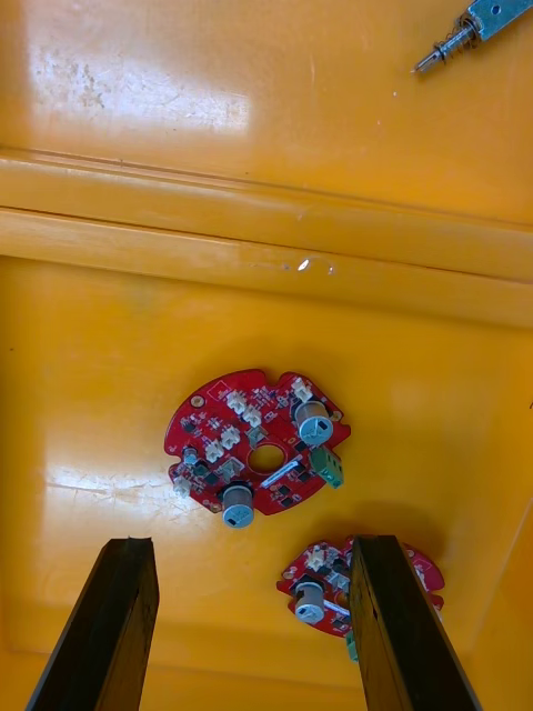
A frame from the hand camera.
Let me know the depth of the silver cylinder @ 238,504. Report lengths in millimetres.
Somewhere near 219 mm.
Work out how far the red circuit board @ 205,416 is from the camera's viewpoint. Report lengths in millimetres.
Depth: 214 mm.
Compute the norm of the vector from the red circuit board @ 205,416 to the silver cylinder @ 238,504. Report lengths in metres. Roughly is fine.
0.05 m or so.
